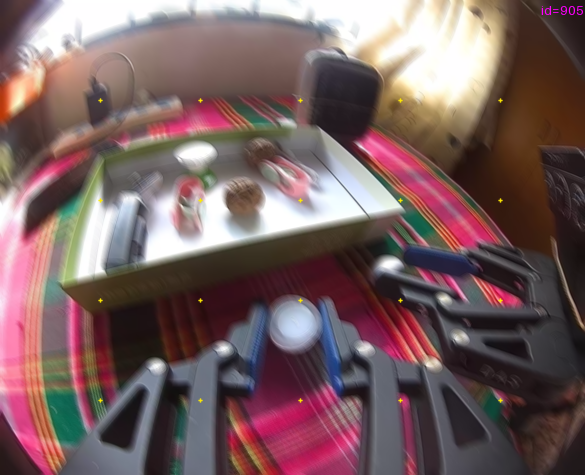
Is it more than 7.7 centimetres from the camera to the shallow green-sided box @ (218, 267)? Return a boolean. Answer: true
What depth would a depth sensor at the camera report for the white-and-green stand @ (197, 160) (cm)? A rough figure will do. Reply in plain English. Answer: Seen from the camera, the white-and-green stand @ (197, 160) lies at a depth of 16 centimetres.
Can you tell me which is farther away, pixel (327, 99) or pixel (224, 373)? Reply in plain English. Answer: Of pixel (327, 99) and pixel (224, 373), the one with the larger depth is pixel (327, 99).
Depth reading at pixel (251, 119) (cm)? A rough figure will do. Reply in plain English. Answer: The range from the camera to pixel (251, 119) is 33 centimetres.
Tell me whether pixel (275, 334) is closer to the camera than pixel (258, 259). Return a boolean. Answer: true
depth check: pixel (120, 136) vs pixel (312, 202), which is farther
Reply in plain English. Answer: Seen from the camera, of pixel (120, 136) and pixel (312, 202) the further one is pixel (120, 136).
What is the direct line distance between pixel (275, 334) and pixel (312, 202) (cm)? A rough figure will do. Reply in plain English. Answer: The segment joining pixel (275, 334) and pixel (312, 202) has a length of 13 centimetres.
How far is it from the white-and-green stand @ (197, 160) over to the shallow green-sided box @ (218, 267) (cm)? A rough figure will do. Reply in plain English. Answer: Straight-line distance, the white-and-green stand @ (197, 160) to the shallow green-sided box @ (218, 267): 10 centimetres.
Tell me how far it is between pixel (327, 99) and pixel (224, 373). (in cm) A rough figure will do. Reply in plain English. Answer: The real-world distance between pixel (327, 99) and pixel (224, 373) is approximately 31 centimetres.
